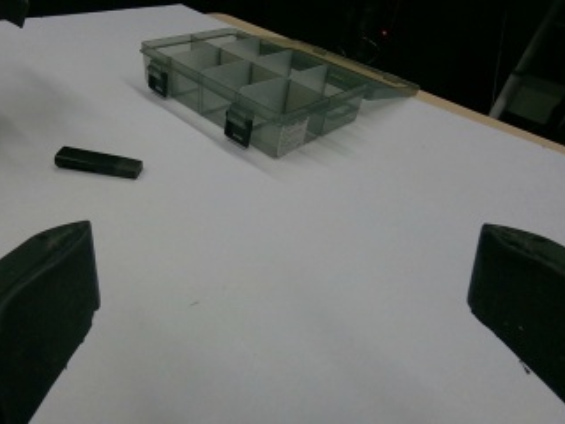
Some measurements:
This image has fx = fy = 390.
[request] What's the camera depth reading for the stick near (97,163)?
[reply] approximately 10.5 inches
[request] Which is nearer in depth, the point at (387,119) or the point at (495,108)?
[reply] the point at (387,119)
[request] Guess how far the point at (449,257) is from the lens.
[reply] approximately 10.3 inches
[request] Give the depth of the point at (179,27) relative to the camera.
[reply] approximately 22.1 inches
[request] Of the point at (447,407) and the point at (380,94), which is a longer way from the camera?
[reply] the point at (380,94)
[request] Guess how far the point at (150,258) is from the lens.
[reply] approximately 8.6 inches
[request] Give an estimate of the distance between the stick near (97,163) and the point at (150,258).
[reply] approximately 3.8 inches
